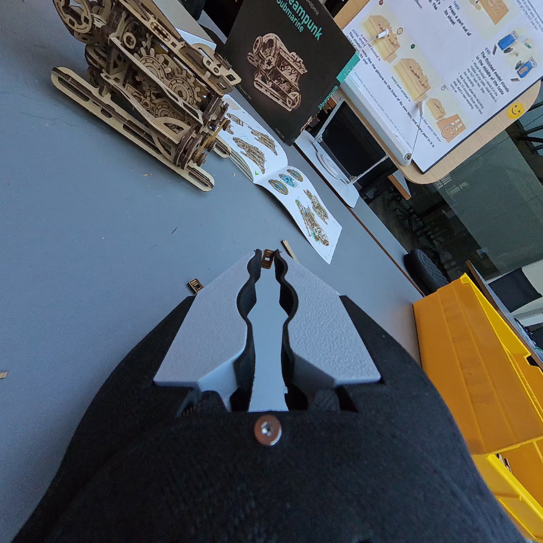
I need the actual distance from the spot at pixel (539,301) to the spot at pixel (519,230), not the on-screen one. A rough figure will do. Best guess: 56in.
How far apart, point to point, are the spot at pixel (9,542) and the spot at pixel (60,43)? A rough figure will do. I get 13in.
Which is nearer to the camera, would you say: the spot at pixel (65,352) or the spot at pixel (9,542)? That would be the spot at pixel (9,542).
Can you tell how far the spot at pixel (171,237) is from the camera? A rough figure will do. About 7in from the camera.
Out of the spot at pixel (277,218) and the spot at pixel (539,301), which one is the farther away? Probably the spot at pixel (539,301).
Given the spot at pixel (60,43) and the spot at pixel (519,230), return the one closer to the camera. Looks like the spot at pixel (60,43).
